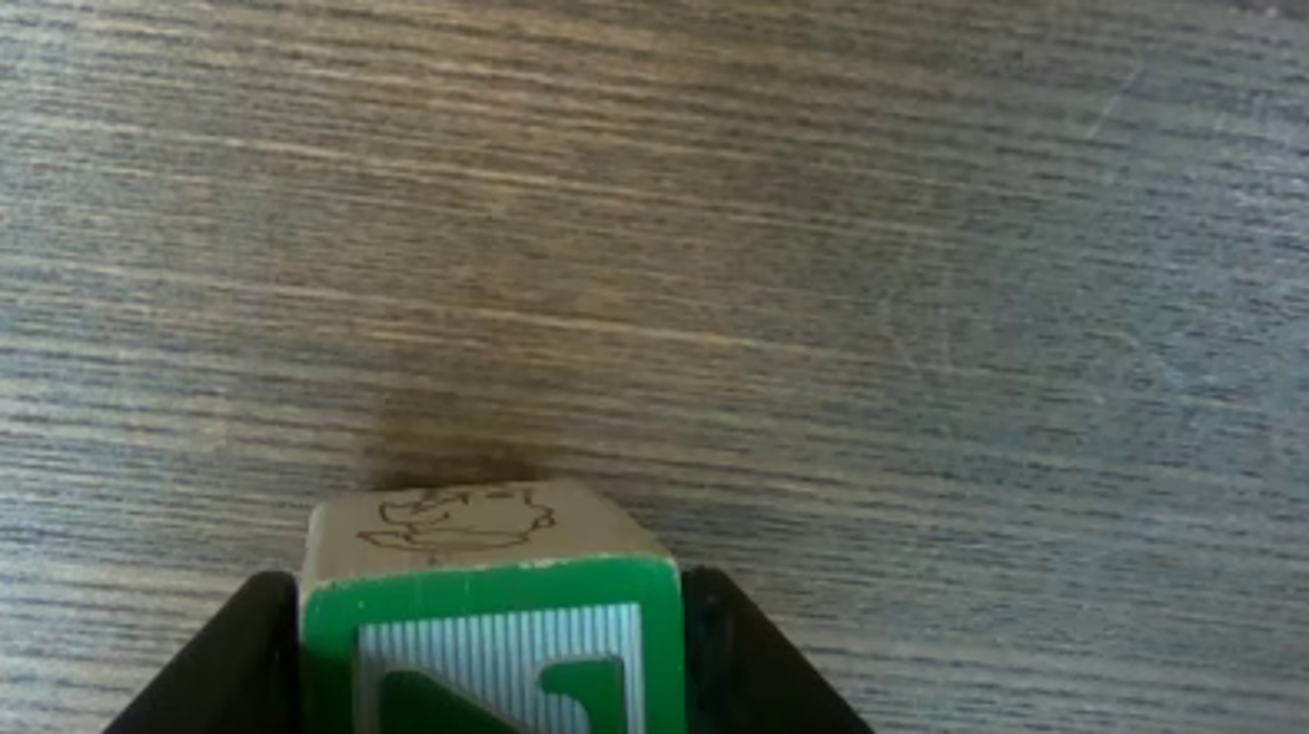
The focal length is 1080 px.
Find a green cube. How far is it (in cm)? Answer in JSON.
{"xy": [486, 592], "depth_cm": 8.0}
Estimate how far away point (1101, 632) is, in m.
0.126
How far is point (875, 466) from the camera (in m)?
0.121
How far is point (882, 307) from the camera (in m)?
0.117
